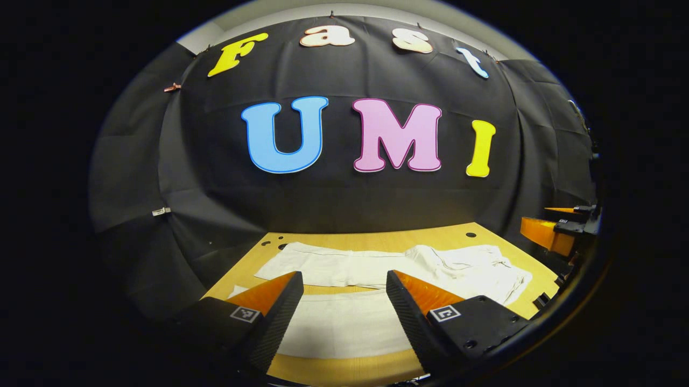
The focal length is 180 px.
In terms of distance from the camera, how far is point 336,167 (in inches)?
23.10

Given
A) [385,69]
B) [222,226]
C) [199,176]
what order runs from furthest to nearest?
[222,226] > [199,176] > [385,69]

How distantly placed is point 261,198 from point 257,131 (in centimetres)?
30.8

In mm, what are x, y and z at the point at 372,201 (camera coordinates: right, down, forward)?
(108, 21, 650)

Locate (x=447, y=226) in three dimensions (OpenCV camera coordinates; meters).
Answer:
(0.490, 0.161, 0.708)

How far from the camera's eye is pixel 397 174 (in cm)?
59.1

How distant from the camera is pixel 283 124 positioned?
52.3 centimetres

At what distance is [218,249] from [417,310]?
3.052 feet

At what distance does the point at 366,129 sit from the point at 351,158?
0.124 metres

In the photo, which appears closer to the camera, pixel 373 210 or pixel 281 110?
pixel 281 110

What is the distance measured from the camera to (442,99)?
46.4 cm

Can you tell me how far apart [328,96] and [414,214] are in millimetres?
611

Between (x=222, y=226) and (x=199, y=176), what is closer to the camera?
(x=199, y=176)

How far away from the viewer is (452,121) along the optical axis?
49.9cm

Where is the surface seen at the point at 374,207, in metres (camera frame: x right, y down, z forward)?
(0.117, 0.045, 0.663)

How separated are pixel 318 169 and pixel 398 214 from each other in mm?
374

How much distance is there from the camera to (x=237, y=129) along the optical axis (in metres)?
0.518

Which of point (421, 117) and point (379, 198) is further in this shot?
point (379, 198)

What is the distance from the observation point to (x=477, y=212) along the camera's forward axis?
0.657 meters

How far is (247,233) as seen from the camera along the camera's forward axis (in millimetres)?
749

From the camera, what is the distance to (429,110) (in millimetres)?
486

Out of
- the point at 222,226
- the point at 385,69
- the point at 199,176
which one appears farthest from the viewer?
the point at 222,226

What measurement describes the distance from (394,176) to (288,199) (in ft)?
1.383
